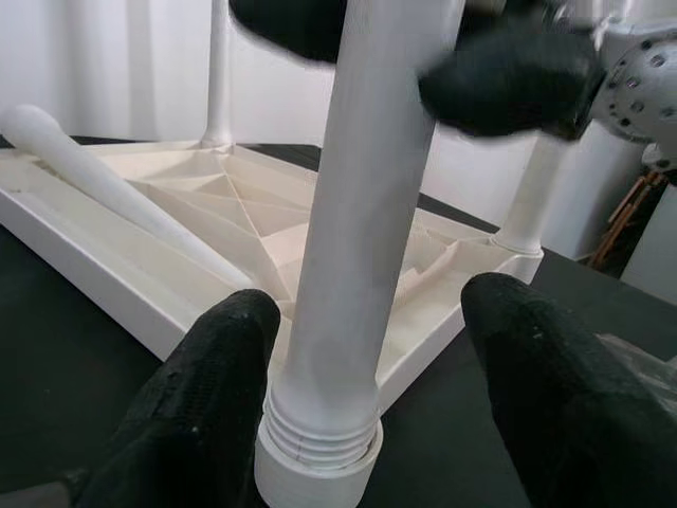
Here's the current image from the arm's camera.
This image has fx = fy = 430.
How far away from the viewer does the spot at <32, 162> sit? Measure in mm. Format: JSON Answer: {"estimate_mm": 304}
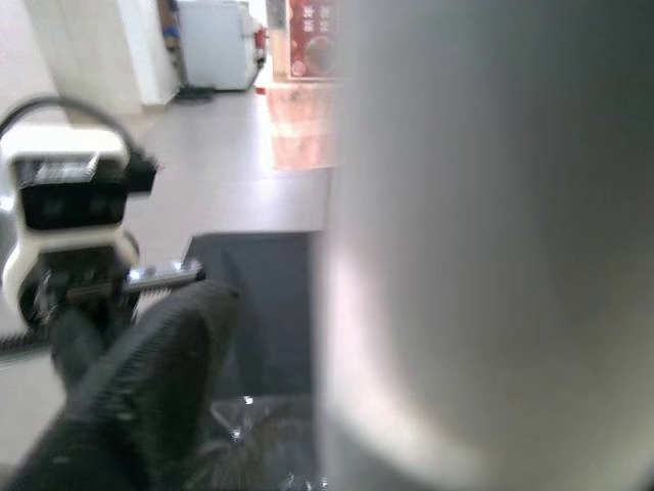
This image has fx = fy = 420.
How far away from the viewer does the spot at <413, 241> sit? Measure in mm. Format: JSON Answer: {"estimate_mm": 70}
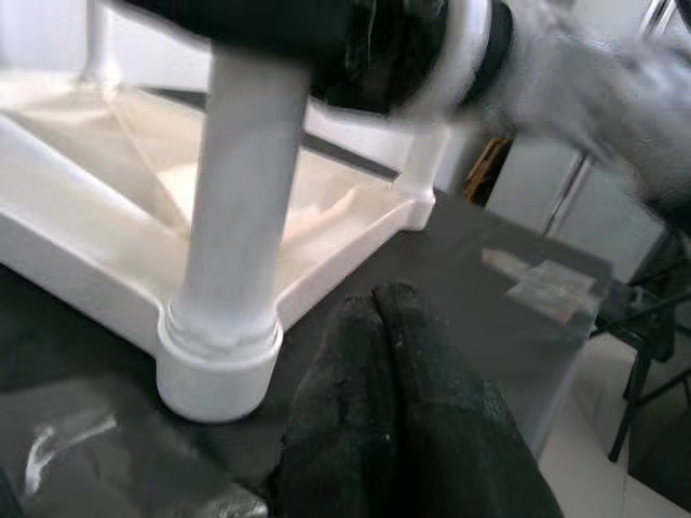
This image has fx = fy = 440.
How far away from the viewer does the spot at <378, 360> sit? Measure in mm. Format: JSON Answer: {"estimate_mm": 68}
